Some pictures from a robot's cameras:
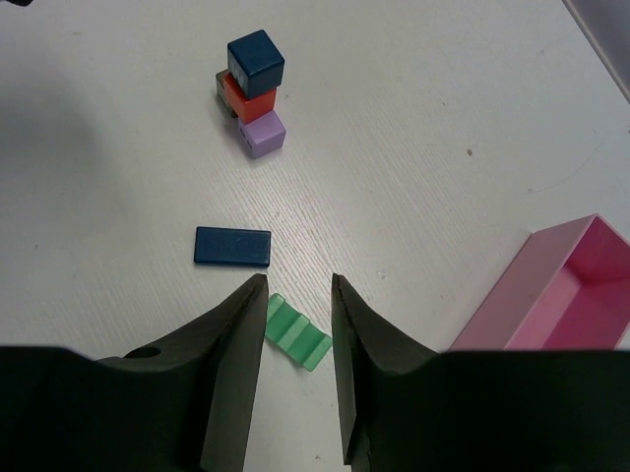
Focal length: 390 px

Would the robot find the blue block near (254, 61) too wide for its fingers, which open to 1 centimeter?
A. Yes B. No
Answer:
A.
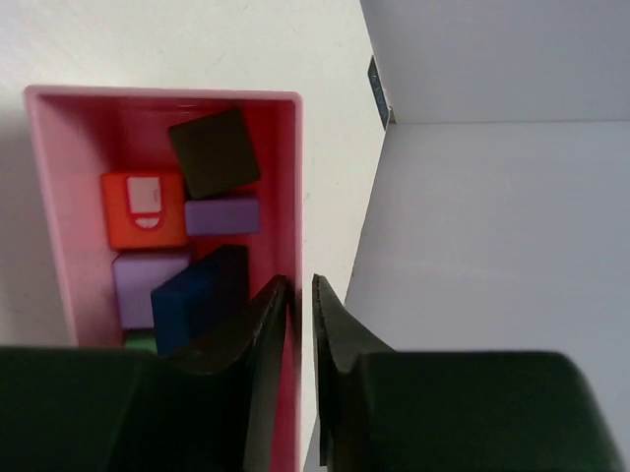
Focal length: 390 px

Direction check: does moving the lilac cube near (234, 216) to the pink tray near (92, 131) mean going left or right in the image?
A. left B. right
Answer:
A.
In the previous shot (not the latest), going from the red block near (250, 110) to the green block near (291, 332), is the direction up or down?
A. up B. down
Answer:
B.
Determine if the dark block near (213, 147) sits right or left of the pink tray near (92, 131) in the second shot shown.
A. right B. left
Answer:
A.
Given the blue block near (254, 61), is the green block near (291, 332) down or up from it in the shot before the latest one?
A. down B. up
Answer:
A.
